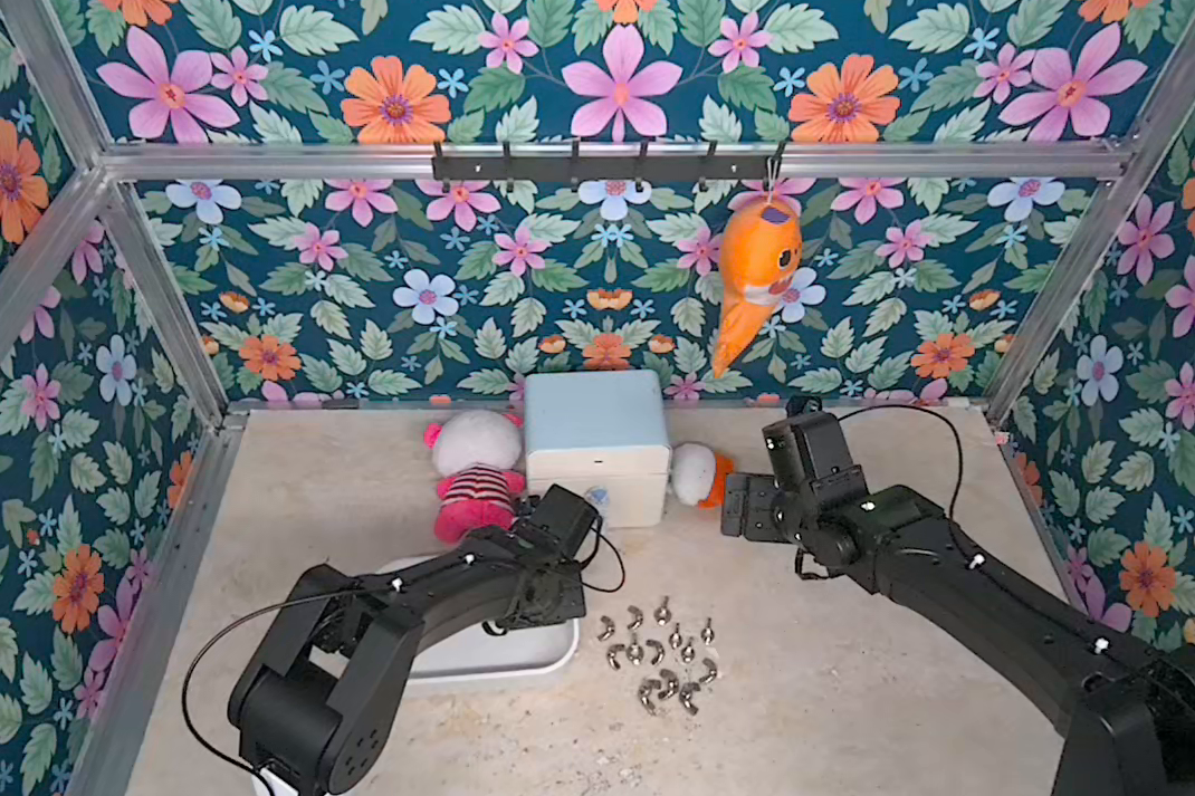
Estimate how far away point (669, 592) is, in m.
1.035
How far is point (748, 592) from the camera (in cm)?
102.7
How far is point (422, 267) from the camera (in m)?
1.081
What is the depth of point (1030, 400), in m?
1.198
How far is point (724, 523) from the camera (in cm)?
84.3
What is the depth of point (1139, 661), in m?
0.481
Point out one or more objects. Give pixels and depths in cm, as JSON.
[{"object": "orange hanging fish plush", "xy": [763, 231], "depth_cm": 93.5}, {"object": "black hook rail", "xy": [710, 169], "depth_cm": 93.4}]
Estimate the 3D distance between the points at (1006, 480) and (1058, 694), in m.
0.745
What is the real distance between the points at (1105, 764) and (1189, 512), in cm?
60.8
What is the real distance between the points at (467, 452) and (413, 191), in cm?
33.3
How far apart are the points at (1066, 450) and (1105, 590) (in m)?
0.194
